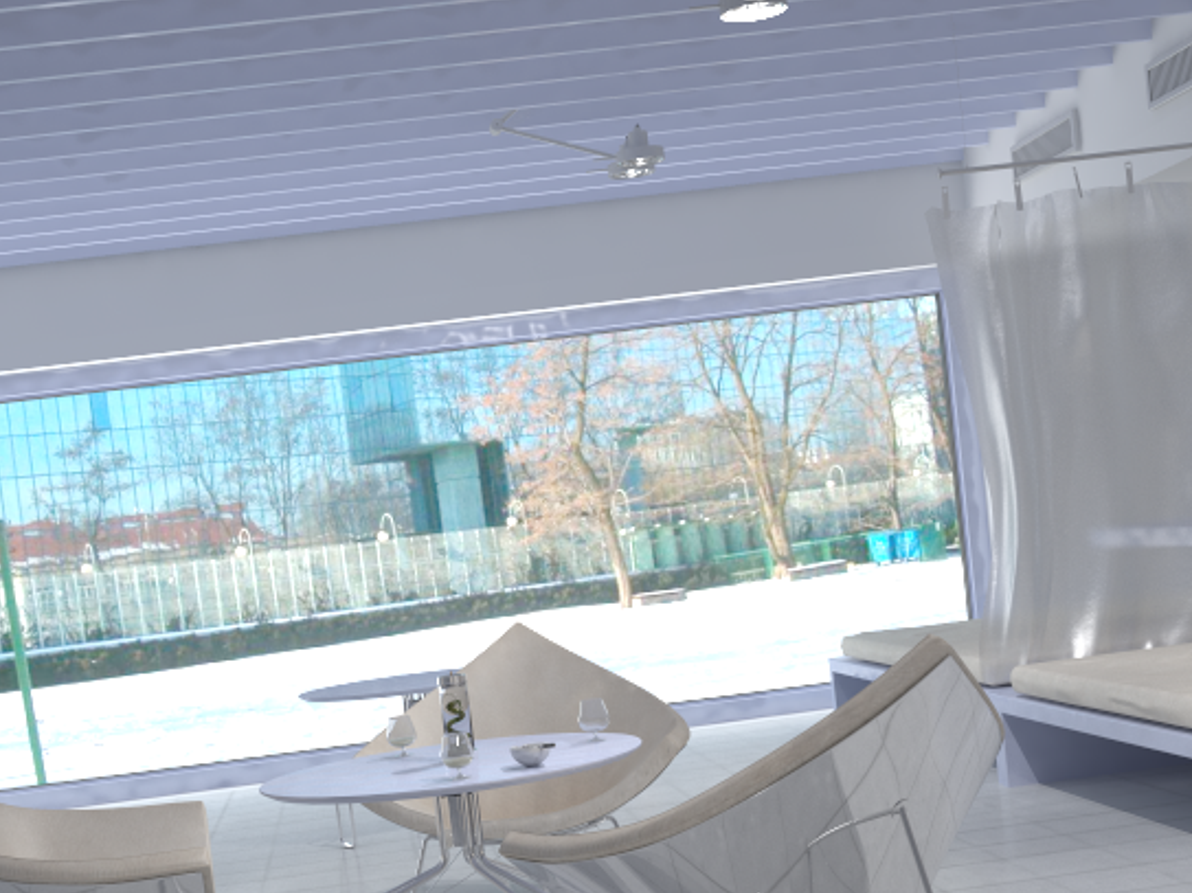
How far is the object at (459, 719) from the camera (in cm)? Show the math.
Edge pixels: (454, 671), (458, 767)
Real span: about 20.7 cm
Apparent span = sqrt((458 - 454)^2 + (767 - 671)^2) = 96 px
Focal length: about 1950 px
Depth = focal length * real span / apparent span = 1950 * 20.7 / 96 = 420.5 cm
